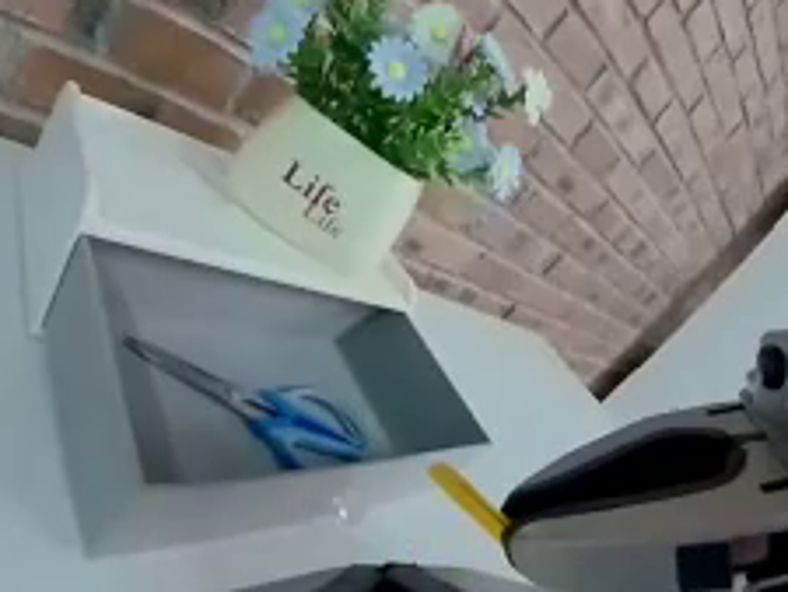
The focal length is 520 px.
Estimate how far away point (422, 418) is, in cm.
36.0
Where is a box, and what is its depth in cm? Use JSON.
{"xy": [162, 464], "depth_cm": 22.6}
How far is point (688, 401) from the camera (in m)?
1.179
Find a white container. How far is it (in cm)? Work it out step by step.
Position in the image: (302, 173)
Endpoints: (245, 138), (394, 237)
Apparent size = √((394 − 245)² + (237 − 138)²) = 179 px
True size ≈ 11.5 cm
Distance from the camera = focal length × true size ÷ apparent size = 520 × 11.5 ÷ 179 = 33.4 cm
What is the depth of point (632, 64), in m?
0.611
